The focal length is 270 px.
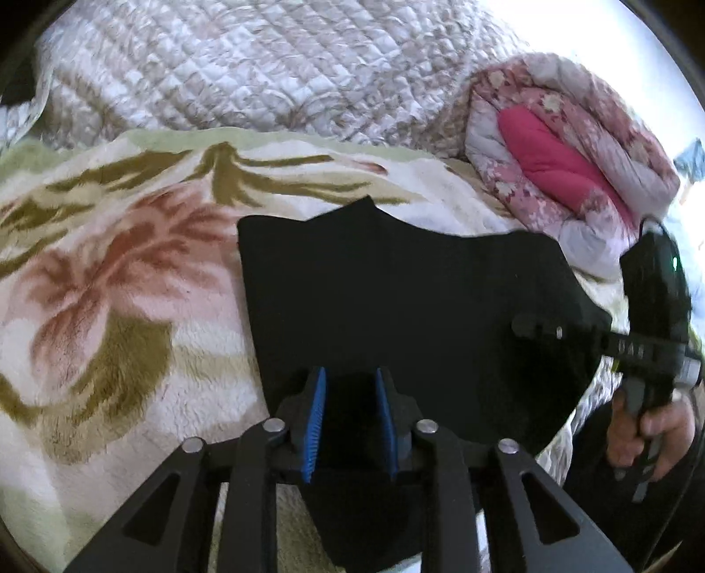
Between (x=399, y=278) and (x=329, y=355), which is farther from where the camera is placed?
(x=399, y=278)

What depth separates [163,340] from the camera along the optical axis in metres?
0.116

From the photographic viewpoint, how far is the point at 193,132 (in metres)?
0.278

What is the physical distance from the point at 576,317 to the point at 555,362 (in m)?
0.099

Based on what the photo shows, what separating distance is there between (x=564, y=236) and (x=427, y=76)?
38.9 centimetres

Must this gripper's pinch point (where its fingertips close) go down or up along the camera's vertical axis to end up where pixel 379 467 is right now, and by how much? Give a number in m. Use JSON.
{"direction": "down", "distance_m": 0.041}

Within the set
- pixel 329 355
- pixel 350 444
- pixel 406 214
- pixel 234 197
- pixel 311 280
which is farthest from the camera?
pixel 406 214

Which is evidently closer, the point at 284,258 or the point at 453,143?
the point at 284,258

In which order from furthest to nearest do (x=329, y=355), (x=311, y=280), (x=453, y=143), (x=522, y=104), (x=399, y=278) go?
1. (x=453, y=143)
2. (x=522, y=104)
3. (x=399, y=278)
4. (x=311, y=280)
5. (x=329, y=355)

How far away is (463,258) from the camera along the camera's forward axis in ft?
0.734

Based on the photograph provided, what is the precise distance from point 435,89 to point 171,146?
0.480 metres

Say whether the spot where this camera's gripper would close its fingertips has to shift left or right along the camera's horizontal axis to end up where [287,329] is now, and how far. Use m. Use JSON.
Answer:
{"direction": "left", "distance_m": 0.031}

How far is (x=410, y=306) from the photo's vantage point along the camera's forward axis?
171 millimetres

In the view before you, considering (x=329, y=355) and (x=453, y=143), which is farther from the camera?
(x=453, y=143)

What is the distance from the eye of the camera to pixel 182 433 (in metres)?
0.094

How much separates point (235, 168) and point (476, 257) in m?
0.272

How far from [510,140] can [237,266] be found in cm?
55.8

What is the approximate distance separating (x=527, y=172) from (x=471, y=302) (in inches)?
16.87

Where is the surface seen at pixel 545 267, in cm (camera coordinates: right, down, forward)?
(22.7, -4.0, 24.9)

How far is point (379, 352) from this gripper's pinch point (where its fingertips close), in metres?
0.024

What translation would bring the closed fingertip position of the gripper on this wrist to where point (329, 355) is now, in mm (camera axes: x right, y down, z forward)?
(-9, -8, 5)

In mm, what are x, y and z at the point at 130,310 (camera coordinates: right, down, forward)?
(-123, 4, 117)

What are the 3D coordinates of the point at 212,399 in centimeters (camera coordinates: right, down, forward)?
(-6.3, 4.5, 10.9)

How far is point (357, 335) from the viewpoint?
148 millimetres

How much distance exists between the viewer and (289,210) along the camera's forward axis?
0.226 metres

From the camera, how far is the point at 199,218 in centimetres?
18.3

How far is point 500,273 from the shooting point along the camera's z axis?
0.227 m
